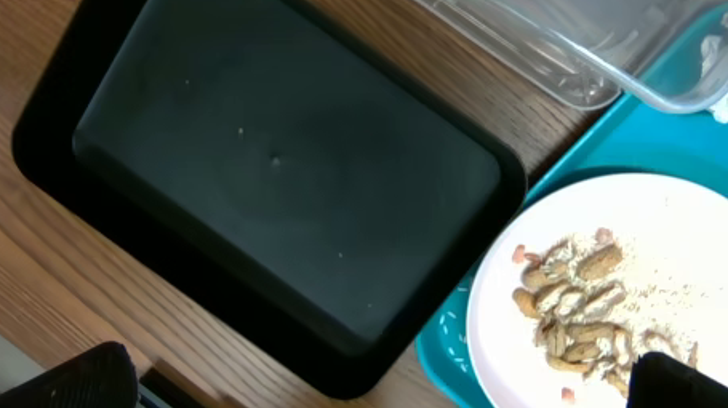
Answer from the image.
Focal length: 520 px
(1) Imagine arms parked at each side of the frame. Which arm, right or left, would need to stretch more to reach the black tray located at 234,140?
Solution: Right.
(2) If I flick the black tray located at 234,140 sideways toward whichever left-or-right border of the image is closest, does it go left or right?
Solution: Left.
